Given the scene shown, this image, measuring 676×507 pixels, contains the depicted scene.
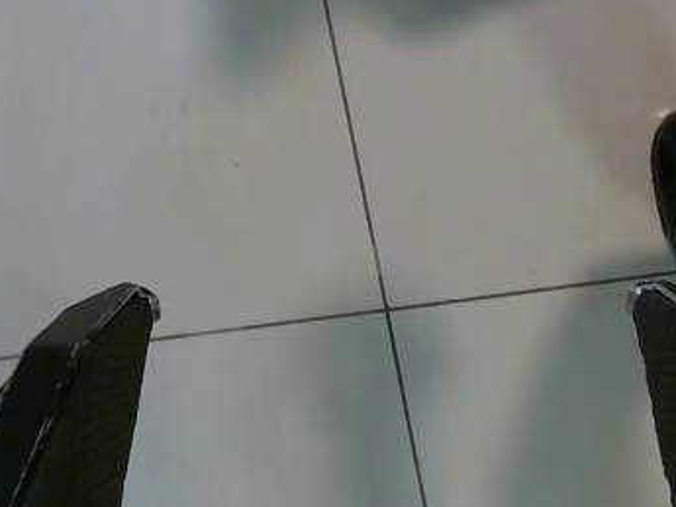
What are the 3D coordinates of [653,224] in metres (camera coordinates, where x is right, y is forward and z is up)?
(0.247, 0.616, 0.023)

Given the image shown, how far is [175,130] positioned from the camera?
70.2 centimetres

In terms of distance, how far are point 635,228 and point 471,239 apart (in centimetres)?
12.8

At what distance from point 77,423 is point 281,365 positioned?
2.100 feet

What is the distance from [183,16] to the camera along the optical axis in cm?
67.6

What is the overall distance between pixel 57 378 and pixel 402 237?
23.13 inches

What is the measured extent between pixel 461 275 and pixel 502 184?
0.083 metres

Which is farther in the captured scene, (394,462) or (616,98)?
(394,462)

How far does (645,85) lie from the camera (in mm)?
596

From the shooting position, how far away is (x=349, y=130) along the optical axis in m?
0.656

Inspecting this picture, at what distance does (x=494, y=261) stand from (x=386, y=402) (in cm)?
15.9

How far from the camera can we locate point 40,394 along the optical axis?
0.079 metres

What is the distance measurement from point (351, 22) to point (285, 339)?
281 millimetres

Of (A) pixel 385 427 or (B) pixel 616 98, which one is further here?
(A) pixel 385 427

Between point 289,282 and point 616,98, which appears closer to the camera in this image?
point 616,98

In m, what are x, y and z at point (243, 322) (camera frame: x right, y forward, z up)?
(-0.085, 0.723, -0.062)

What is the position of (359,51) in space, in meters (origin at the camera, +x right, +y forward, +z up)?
(0.018, 0.640, 0.164)

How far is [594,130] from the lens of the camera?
0.610m

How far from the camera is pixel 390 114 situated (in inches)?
25.26

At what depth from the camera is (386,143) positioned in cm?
64.7

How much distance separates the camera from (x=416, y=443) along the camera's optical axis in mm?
704
